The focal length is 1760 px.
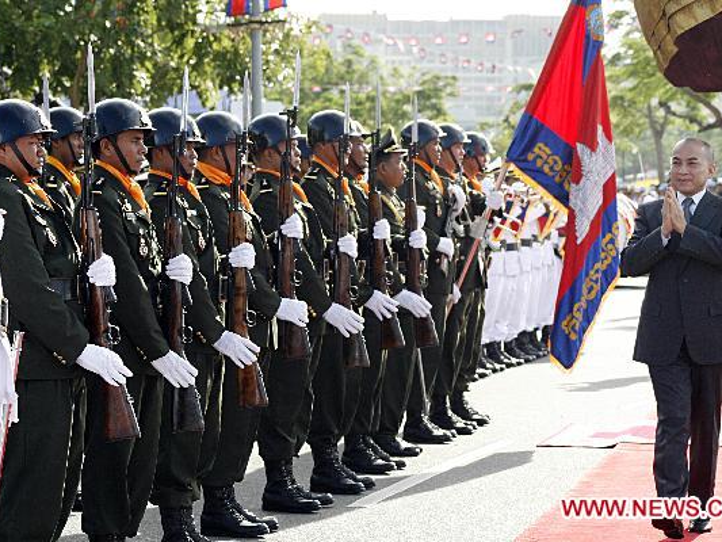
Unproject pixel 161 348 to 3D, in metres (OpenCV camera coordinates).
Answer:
(-0.81, 0.32, 7.13)

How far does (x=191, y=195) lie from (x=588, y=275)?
12.5 ft

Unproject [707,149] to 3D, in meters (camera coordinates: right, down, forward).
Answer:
(1.61, -0.56, 8.13)

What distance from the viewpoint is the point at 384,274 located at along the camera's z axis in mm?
10085

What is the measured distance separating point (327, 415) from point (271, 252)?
1252 mm

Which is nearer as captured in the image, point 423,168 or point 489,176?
point 423,168

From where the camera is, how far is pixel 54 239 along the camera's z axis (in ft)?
21.6

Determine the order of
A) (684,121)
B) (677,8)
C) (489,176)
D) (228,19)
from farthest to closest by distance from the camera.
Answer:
1. (684,121)
2. (228,19)
3. (489,176)
4. (677,8)

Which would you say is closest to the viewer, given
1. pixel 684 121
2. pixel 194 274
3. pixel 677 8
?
pixel 677 8

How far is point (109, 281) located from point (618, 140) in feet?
211

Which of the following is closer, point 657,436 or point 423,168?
point 657,436

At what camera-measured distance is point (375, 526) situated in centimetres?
835

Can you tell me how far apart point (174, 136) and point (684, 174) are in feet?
7.70

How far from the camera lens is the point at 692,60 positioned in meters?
6.74

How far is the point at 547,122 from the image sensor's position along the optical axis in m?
11.7

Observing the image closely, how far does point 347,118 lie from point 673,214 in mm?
2425

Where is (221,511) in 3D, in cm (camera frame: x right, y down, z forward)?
(-65, 112, 820)

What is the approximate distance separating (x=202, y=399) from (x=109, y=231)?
1.09m

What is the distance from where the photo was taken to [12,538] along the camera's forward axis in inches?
254

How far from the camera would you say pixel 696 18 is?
19.5 feet

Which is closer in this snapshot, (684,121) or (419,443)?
(419,443)

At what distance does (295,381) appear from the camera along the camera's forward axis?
8.98m

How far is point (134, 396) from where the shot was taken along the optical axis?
7.28 meters
